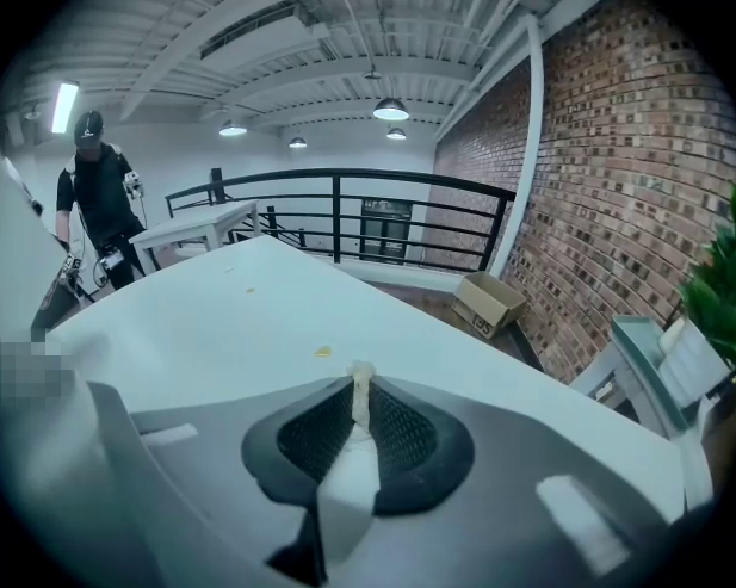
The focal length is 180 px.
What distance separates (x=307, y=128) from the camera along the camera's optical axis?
408.2 cm

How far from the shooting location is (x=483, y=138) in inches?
61.44

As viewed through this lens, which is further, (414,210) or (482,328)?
(414,210)

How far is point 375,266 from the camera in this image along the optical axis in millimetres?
1661

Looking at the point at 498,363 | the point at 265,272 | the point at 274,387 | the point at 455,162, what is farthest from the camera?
the point at 455,162

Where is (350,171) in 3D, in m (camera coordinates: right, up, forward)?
(-0.135, 0.940, 1.201)

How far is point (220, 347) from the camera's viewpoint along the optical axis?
12.9 centimetres

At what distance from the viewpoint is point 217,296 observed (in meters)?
0.19

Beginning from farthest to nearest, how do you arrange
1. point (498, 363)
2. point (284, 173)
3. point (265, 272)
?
point (284, 173) → point (265, 272) → point (498, 363)

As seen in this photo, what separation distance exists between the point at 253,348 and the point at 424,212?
6.17m

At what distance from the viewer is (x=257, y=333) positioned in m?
0.15

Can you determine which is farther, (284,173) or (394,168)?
(394,168)

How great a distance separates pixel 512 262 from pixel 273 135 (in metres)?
6.74

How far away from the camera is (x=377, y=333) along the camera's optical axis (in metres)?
0.17

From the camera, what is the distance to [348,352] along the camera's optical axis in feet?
0.47

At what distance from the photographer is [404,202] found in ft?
4.22

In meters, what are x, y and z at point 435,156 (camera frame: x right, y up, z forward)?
(2.011, 3.981, 4.251)

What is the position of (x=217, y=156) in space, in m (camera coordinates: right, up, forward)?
(-3.502, 3.143, 2.729)

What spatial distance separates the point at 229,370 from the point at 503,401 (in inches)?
8.42

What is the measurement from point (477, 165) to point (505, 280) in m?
1.67

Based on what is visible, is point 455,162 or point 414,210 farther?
point 414,210

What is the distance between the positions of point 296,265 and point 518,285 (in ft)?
4.96

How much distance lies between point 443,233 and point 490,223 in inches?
69.53
